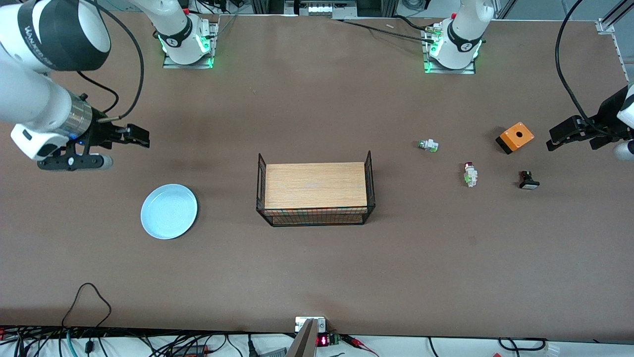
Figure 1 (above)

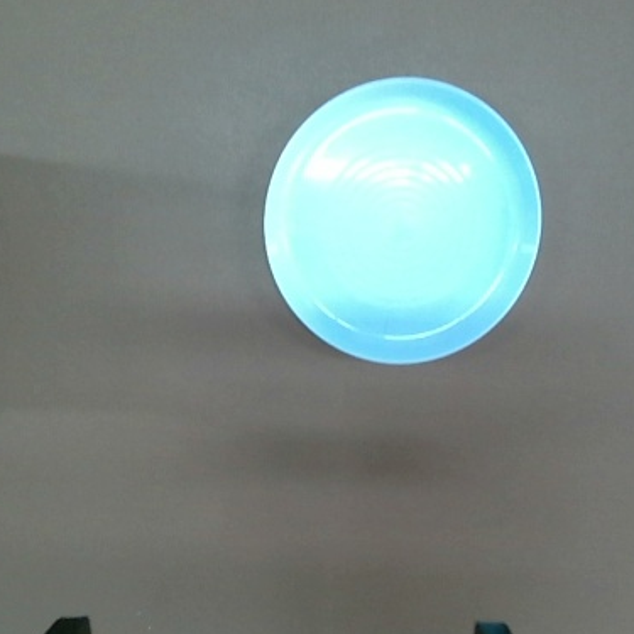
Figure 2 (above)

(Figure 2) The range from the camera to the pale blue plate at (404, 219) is forty-five centimetres.
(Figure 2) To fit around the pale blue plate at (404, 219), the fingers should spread nineteen centimetres.
